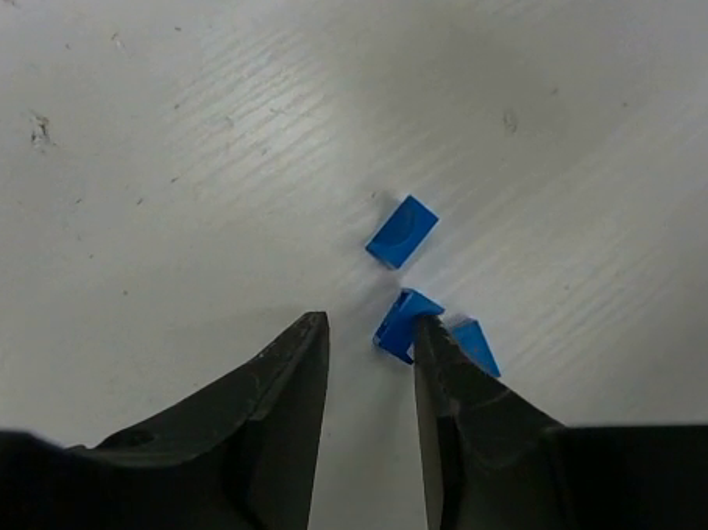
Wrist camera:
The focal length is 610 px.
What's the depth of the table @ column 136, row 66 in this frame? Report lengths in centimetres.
15.9

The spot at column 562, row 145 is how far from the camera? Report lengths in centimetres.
16.3

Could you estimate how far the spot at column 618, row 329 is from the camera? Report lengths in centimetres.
16.2

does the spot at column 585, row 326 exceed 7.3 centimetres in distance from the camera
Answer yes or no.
Yes.

